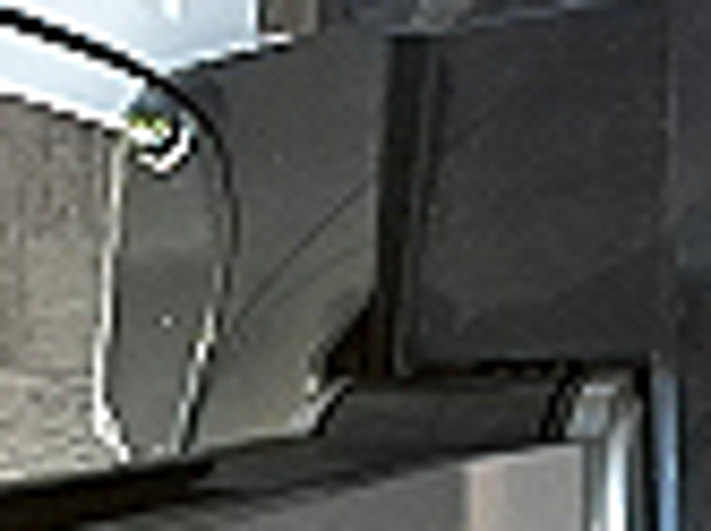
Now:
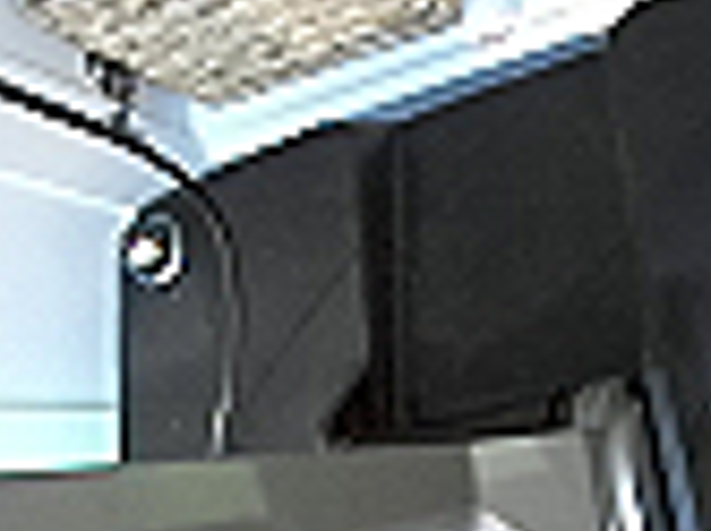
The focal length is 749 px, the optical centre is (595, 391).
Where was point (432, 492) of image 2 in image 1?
[419, 519]
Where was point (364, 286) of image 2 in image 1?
[377, 214]
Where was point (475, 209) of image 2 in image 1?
[505, 148]
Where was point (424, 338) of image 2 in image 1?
[432, 277]
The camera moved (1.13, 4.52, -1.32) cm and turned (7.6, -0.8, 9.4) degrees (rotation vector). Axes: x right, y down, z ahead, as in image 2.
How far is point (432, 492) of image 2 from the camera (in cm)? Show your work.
In image 1: (419, 519)
Lens distortion: small
Corrected for the turn = (419, 519) rotated by (-7.6, 0.8, -9.4) degrees = (456, 651)
Shift in y = 651 - 492 = 159 px
Pixels from centre = 651 - 391 = 260 px
Depth = (focal length * move down - pixels from centre * move ahead) / shift = (749 * 4.52 - 260 * (-1.32)) / 159 = (3385.48 - (-343.2)) / 159 = 3728.68 / 159 = 23.5 cm
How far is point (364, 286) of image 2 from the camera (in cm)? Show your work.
In image 1: (377, 214)
Lens distortion: small
Corrected for the turn = (377, 214) rotated by (-7.6, 0.8, -9.4) degrees = (375, 352)
Shift in y = 352 - 286 = 66 px
Pixels from centre = 352 - 391 = -39 px
Depth = (focal length * move down - pixels from centre * move ahead) / shift = (749 * 4.52 - (-39) * (-1.32)) / 66 = (3385.48 - 51.48) / 66 = 3334 / 66 = 50.5 cm
